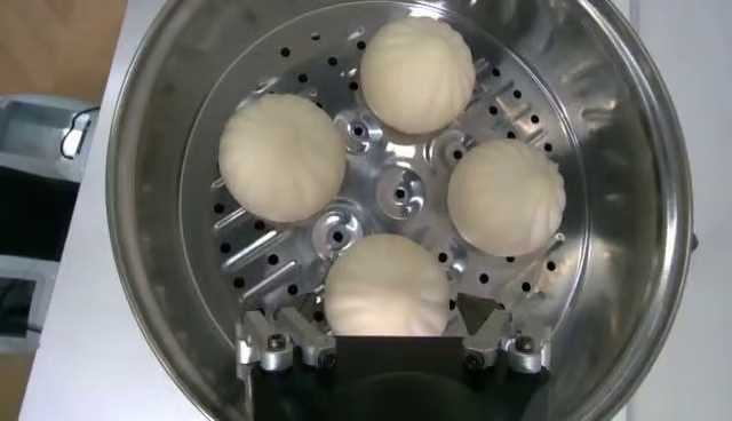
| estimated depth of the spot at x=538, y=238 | 8.7 inches |
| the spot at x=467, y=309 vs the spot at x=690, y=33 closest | the spot at x=467, y=309 |
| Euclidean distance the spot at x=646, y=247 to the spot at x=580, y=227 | 2.4 inches |
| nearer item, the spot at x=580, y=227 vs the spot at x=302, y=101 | the spot at x=302, y=101 |
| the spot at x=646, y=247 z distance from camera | 7.8 inches |
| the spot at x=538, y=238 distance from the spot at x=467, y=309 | 2.4 inches |
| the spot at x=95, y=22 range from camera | 44.0 inches |
